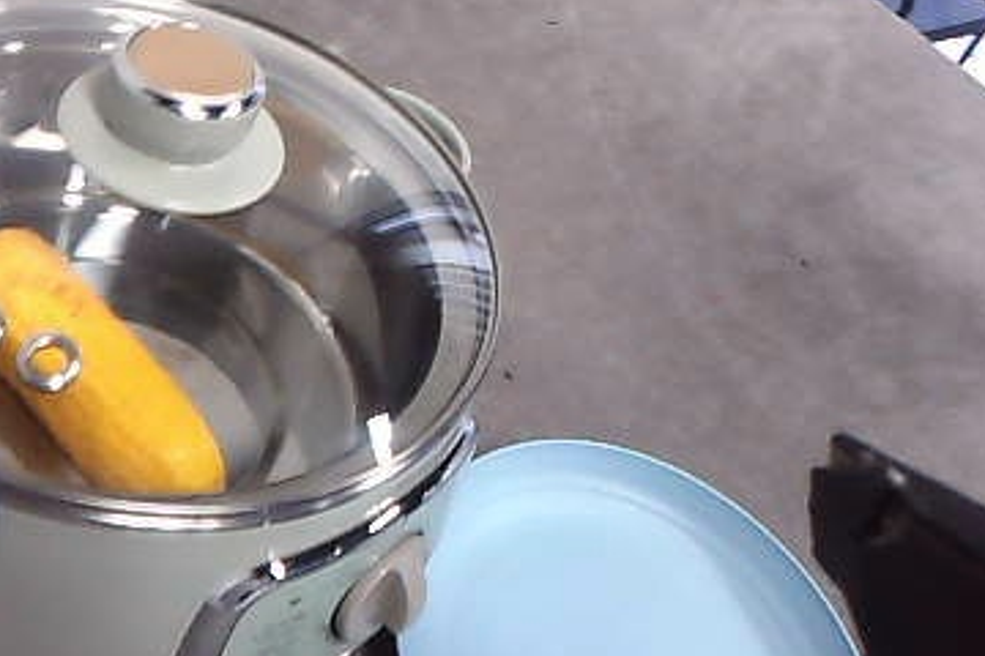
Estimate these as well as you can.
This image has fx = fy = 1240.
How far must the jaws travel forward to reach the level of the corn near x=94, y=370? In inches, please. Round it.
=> approx. 10 in
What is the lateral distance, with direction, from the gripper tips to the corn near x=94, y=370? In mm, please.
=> 101 mm to the left
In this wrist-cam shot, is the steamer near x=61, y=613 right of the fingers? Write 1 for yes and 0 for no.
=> 0
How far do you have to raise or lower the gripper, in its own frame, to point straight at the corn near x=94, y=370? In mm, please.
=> 111 mm down
